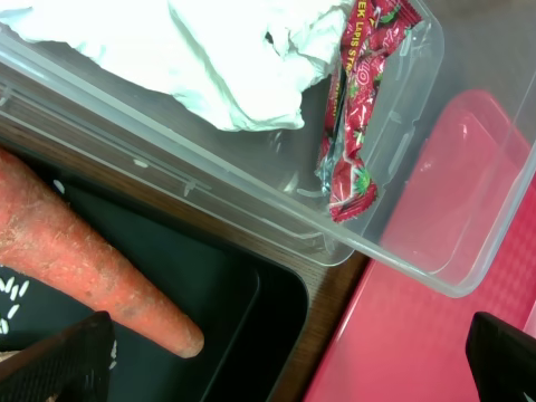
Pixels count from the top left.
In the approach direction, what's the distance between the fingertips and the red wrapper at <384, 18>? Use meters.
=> ~0.143m
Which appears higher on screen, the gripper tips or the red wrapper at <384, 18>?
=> the red wrapper at <384, 18>
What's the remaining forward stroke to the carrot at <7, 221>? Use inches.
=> ~1.5in
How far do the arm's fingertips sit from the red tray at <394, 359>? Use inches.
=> ~9.5in
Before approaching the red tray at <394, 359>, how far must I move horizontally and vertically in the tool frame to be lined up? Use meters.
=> right: 0.084m and down: 0.177m
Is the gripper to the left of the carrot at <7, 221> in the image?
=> no
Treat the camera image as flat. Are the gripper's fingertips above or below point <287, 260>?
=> below
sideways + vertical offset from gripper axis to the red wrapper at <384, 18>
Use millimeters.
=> right: 48mm and up: 76mm
